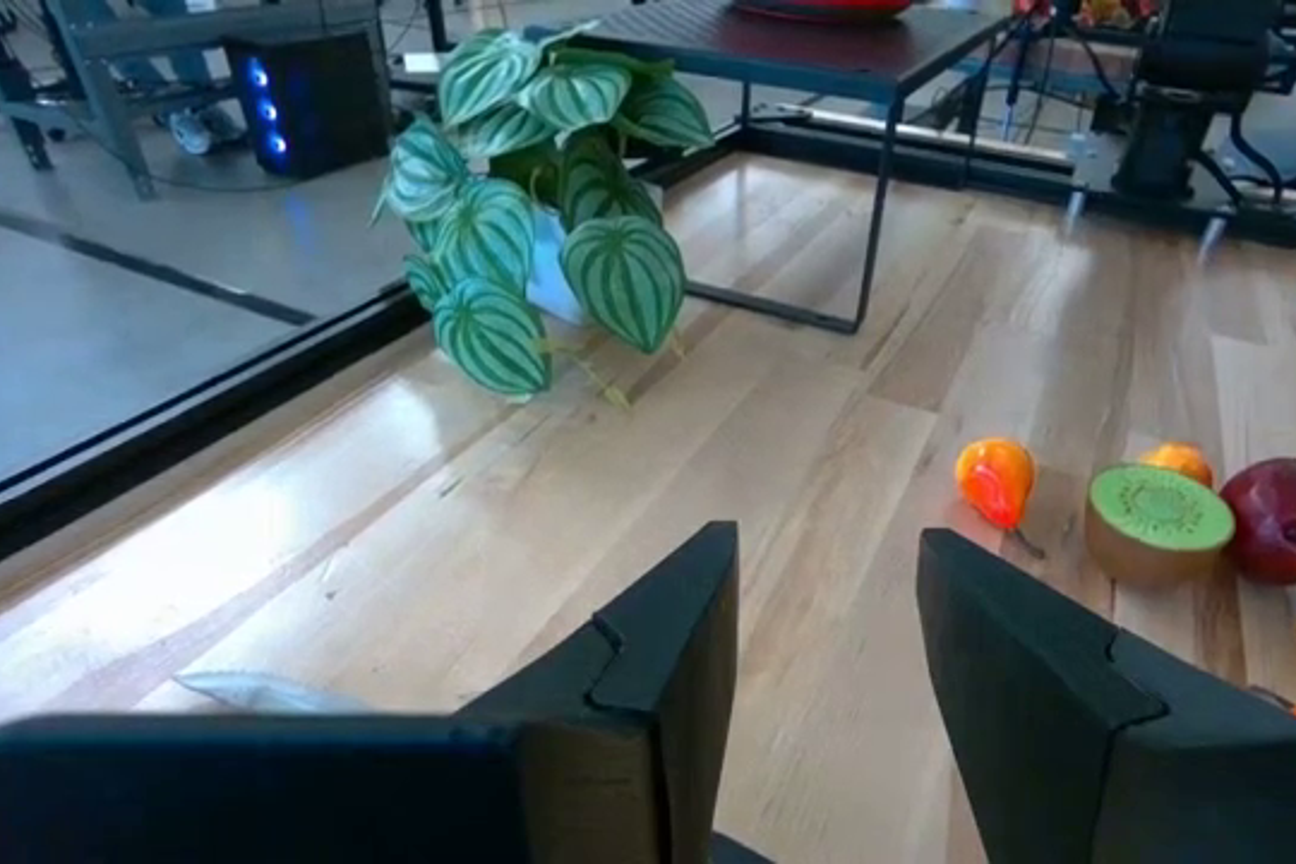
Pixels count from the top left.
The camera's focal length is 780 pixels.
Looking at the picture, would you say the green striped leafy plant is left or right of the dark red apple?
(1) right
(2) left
(2) left
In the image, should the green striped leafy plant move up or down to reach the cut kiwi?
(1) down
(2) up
(1) down
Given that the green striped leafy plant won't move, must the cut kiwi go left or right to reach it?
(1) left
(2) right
(1) left
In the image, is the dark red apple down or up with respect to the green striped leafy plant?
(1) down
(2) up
(1) down
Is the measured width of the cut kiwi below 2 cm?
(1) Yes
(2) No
(2) No
